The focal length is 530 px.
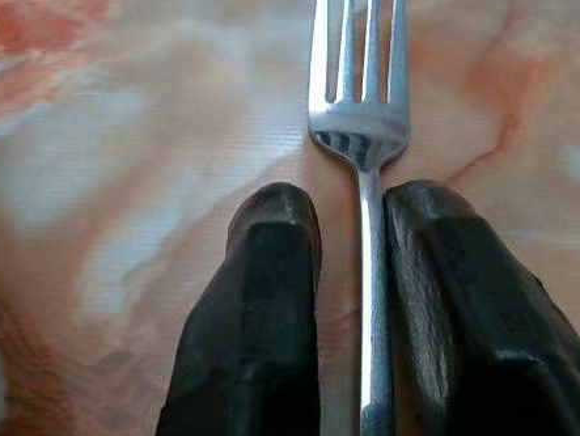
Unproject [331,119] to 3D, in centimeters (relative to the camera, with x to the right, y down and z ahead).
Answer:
(1.0, -2.4, 12.7)

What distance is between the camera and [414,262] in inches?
3.35

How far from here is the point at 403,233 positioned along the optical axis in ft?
0.310

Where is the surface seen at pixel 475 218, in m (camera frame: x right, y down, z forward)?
(0.031, 0.000, 0.088)

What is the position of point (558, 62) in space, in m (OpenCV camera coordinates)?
(0.073, -0.042, 0.144)

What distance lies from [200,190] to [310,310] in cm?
5.2

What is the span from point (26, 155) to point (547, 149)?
0.120m

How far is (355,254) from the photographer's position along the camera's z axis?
110 millimetres

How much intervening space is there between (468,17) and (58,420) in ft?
0.469

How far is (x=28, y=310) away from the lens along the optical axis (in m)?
0.096

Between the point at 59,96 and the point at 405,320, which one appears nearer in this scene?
the point at 405,320

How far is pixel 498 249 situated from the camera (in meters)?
0.077

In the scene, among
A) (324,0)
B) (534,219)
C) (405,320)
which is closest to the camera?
(405,320)

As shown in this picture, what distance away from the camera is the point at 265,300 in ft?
0.231

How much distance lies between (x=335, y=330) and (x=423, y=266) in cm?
2.6

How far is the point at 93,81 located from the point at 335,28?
0.066m

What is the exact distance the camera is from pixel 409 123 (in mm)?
127

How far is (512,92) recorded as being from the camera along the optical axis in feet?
0.444

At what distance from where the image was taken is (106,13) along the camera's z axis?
0.475 feet

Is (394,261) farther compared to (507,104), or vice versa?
(507,104)

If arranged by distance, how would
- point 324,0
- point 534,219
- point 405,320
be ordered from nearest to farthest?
point 405,320
point 534,219
point 324,0

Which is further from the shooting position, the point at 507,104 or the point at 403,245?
the point at 507,104
